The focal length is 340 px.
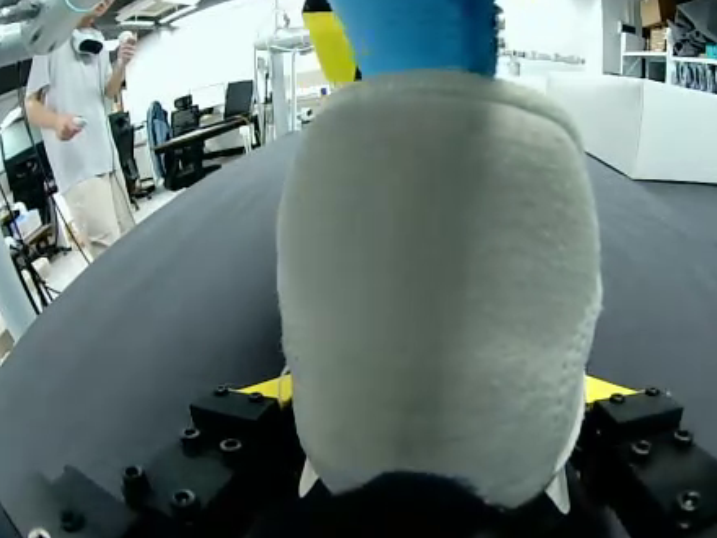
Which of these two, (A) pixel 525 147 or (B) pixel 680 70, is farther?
(B) pixel 680 70

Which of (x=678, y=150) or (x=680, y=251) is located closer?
(x=680, y=251)

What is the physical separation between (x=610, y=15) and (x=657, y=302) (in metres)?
5.324

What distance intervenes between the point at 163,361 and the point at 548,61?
432.3 cm

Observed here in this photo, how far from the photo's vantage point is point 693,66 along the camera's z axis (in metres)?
1.641

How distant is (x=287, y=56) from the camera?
69.77 inches

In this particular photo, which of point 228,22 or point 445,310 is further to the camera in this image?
point 228,22

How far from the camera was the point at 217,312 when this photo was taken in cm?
21.3

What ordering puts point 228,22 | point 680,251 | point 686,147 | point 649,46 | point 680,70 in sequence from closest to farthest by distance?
point 680,251
point 686,147
point 680,70
point 649,46
point 228,22

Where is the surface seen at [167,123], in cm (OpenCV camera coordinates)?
(-173.8, -118.1, 244.7)

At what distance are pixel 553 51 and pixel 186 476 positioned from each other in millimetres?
4556

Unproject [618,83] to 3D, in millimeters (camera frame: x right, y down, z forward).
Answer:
(343, -258, 317)

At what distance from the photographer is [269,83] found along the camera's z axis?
188.8cm

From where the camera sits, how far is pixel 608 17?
9.014 ft

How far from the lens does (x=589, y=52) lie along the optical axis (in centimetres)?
310.7

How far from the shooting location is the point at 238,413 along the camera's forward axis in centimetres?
7.5

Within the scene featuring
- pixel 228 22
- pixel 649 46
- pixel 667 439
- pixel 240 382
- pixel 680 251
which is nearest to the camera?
pixel 667 439

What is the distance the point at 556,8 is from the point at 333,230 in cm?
512.0

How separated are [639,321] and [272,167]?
21.37 inches

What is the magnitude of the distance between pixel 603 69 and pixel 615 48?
16.38 inches

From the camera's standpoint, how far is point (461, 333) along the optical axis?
2.08 inches

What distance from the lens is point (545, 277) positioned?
2.02 inches

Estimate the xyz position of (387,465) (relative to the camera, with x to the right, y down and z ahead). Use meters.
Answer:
(0.004, 0.038, 0.059)
